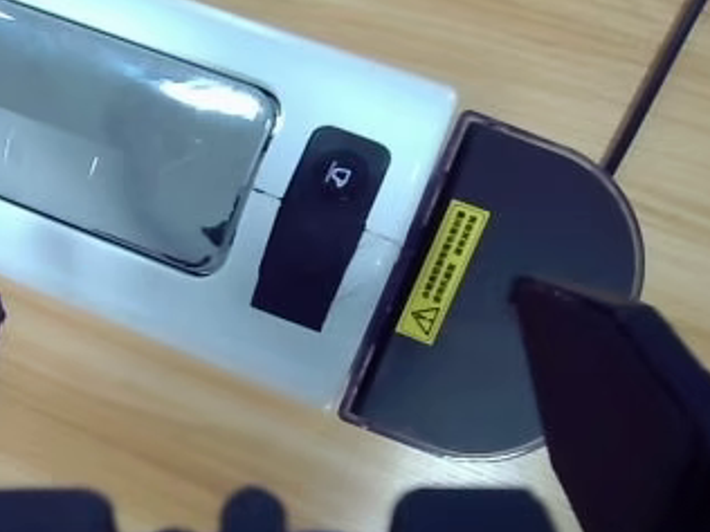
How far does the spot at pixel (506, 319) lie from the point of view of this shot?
Maybe 21.5 cm.
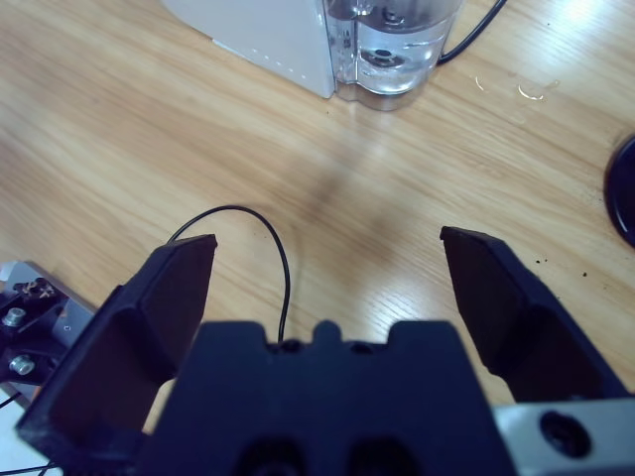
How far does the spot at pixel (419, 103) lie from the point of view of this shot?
Maybe 24.8 cm.
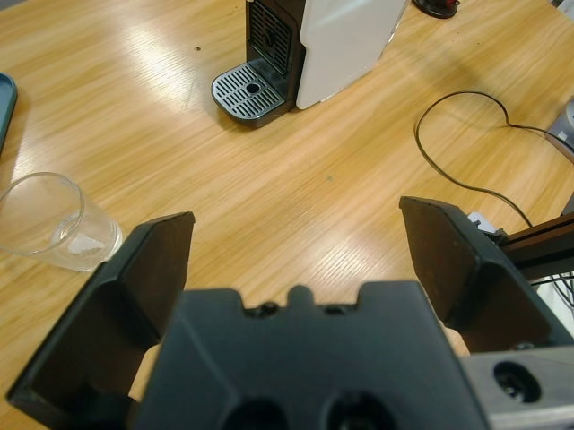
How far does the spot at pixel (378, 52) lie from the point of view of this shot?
Maybe 40.9 cm.
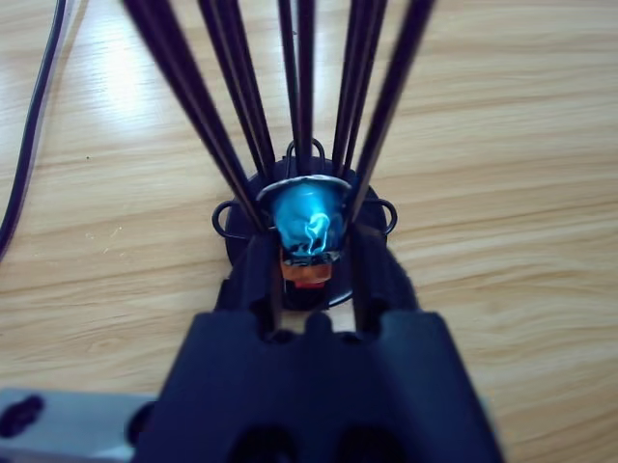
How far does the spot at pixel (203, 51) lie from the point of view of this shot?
Maybe 23.9 cm.
